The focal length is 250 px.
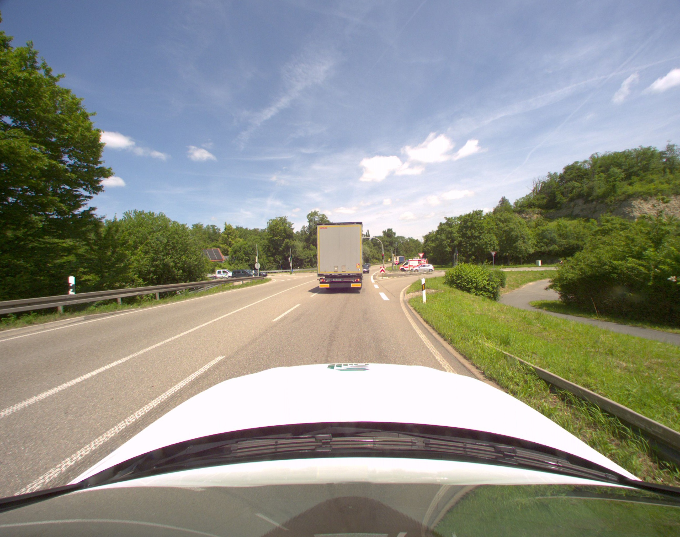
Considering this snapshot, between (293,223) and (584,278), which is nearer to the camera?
(584,278)

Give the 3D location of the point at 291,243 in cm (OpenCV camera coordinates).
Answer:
(-1372, -597, 6593)

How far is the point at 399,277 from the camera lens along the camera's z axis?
103 feet

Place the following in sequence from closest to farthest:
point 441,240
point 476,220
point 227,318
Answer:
point 227,318
point 476,220
point 441,240

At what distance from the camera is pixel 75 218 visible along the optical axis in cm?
1101

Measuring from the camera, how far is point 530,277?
113ft

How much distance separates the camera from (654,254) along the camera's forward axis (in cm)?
1087

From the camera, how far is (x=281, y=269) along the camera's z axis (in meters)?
66.9

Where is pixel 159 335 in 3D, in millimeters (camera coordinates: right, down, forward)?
(-4315, 1580, 5918)

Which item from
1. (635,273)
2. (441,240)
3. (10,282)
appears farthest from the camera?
(441,240)

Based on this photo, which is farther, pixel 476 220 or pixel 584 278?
pixel 476 220

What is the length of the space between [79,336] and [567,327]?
12.4 metres

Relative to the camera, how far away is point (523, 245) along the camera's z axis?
55.0 m

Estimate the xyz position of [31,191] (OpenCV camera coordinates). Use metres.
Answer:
(-10.69, -2.56, 8.68)

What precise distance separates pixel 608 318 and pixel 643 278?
83.6 inches

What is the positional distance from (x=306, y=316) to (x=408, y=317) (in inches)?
124

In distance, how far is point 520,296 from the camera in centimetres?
2410

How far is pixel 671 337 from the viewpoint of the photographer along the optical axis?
823 cm

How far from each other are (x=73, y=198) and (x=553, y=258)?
84.4m

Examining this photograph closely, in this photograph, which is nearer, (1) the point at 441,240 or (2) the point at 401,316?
(2) the point at 401,316

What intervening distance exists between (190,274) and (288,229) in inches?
1669

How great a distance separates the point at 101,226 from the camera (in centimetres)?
1275

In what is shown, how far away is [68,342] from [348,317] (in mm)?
6496
